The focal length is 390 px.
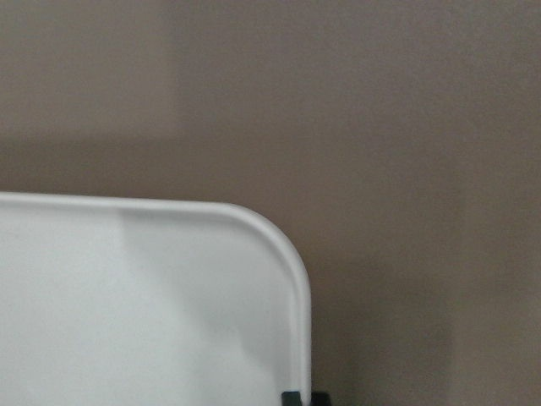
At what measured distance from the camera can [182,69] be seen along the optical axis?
0.183m

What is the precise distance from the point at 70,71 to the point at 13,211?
0.084 m

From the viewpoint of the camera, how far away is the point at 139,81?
0.623 feet

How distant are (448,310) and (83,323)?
18.5 cm

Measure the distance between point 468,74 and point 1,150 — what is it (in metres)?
0.241

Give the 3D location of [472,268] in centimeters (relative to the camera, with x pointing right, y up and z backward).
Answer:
(8.5, -2.8, -16.4)

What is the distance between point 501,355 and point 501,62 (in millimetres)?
121

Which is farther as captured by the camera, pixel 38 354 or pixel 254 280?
pixel 38 354

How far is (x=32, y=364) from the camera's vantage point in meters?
0.221

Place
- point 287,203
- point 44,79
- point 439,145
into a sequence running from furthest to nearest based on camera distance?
point 44,79
point 287,203
point 439,145

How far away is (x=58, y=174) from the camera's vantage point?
212 mm

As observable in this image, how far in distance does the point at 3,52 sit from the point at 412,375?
0.265 metres

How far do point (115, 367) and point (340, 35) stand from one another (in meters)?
0.199

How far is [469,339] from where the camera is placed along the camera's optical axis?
17.0 cm

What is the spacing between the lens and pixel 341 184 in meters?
0.172

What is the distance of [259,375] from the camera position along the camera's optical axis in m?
0.192

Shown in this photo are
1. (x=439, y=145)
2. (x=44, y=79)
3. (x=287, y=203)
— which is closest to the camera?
(x=439, y=145)

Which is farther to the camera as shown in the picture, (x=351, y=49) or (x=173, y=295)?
(x=173, y=295)

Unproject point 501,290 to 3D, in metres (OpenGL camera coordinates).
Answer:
(0.096, -0.037, -0.163)

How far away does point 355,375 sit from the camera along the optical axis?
0.187m

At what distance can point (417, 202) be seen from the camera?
0.165 metres

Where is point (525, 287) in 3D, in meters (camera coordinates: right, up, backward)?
(0.104, -0.035, -0.160)
